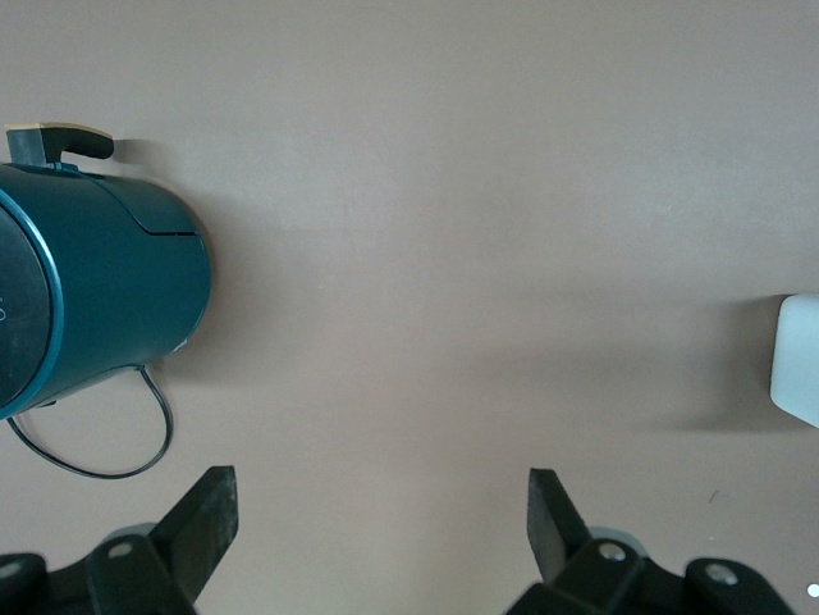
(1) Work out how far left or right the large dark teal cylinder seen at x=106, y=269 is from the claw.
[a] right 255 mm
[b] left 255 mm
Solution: b
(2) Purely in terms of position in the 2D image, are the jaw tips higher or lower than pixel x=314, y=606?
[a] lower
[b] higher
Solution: b
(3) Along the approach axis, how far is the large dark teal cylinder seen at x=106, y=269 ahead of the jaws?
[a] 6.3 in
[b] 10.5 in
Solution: b
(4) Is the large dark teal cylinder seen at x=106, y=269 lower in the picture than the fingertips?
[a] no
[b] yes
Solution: a
